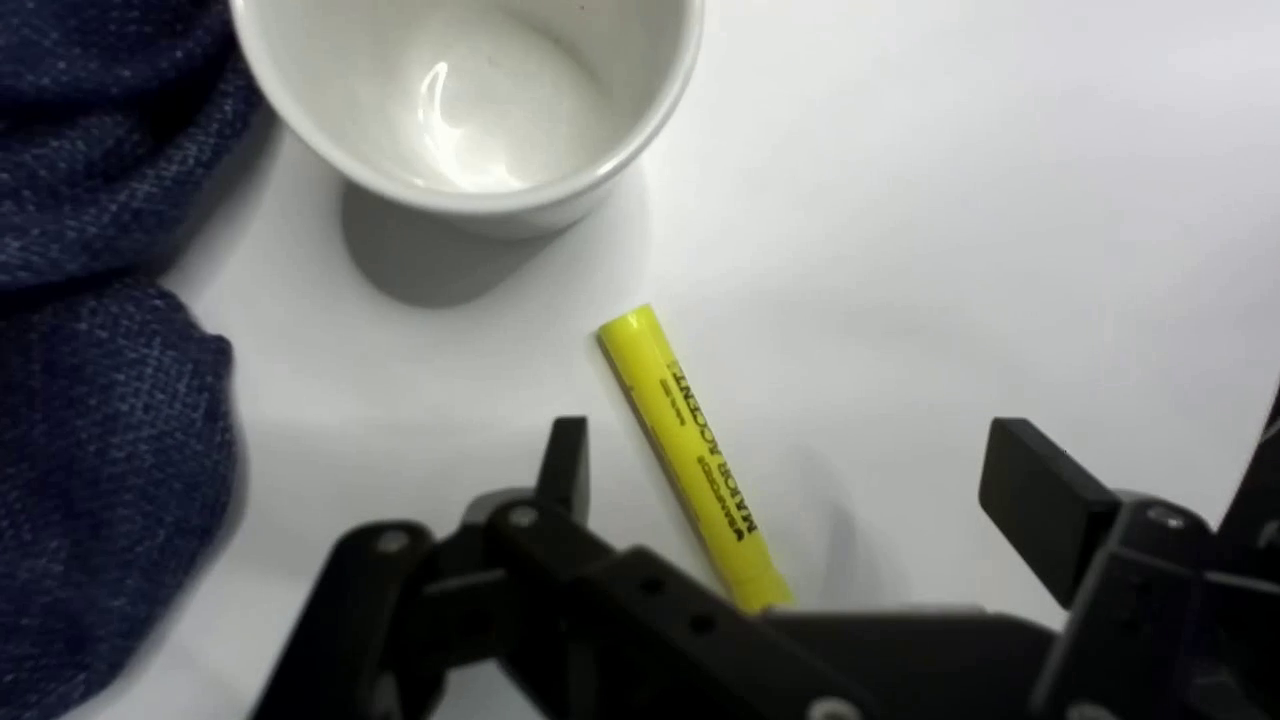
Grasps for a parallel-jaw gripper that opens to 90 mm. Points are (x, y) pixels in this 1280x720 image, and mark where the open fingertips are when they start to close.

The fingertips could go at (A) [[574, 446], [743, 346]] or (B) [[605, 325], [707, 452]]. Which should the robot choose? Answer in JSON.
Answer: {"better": "A", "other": "finger_hits_object"}

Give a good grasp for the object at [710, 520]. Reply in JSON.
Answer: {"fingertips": [[640, 491], [746, 435]]}

